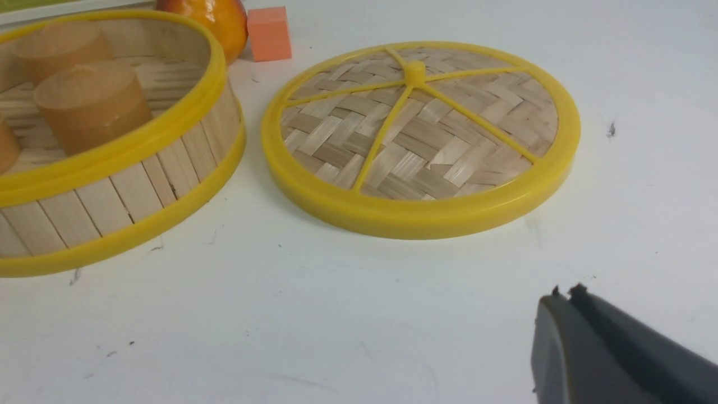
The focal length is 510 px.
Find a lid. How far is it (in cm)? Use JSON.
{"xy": [419, 145], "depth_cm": 31.6}
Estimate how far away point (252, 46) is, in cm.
46.6
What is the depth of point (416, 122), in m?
0.33
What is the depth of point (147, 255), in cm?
30.5
